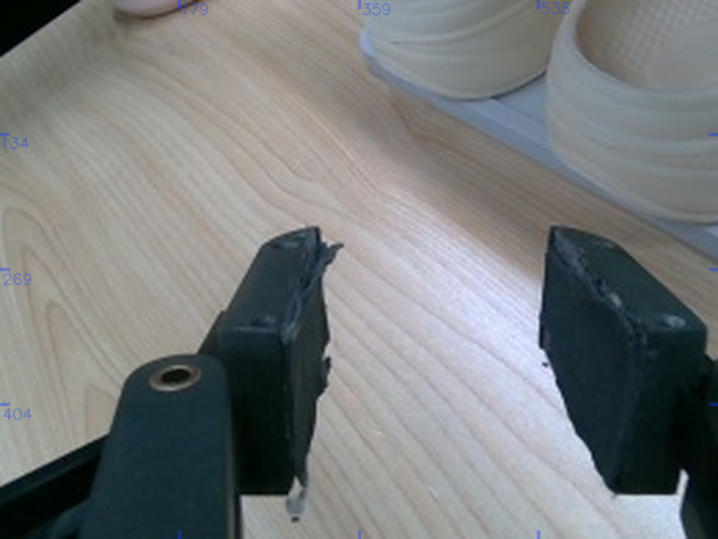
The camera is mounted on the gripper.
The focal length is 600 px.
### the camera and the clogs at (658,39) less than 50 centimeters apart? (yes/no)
Yes.

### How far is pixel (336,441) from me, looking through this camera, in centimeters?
20.7

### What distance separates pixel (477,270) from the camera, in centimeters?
22.3

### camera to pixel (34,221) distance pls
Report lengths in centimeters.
32.9

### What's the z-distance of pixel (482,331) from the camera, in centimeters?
20.9

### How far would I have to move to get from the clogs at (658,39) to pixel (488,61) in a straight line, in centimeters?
6.2

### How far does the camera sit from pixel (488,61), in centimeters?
23.2

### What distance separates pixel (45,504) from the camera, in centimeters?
6.8

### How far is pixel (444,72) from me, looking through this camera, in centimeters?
23.7

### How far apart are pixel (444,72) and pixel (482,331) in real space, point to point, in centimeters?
10.5

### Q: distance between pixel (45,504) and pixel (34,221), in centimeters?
30.1

